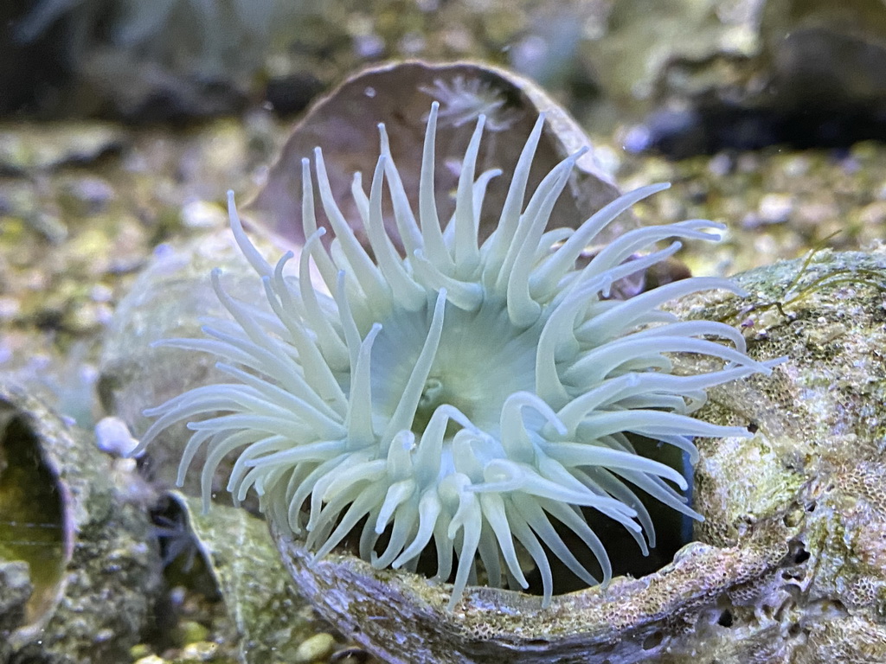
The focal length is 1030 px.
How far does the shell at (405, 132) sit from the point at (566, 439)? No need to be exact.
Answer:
Around 6 centimeters.
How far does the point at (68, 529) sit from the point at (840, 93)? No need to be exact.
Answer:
Around 14 centimeters.
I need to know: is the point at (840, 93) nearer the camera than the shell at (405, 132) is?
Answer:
No
